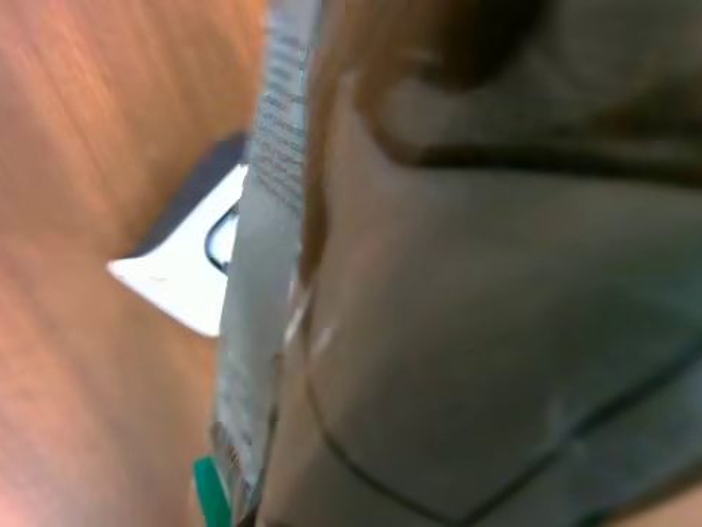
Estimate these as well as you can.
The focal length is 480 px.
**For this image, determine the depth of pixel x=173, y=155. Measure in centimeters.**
Approximately 29.4 centimeters

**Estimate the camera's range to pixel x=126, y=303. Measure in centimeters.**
Approximately 28.1 centimeters

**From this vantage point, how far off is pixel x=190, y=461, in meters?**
Approximately 0.328 meters

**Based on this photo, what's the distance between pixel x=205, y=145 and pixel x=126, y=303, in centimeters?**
Approximately 11.3 centimeters

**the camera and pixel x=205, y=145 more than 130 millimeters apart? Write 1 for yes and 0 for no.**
1

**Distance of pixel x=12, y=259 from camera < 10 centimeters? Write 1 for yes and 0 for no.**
0

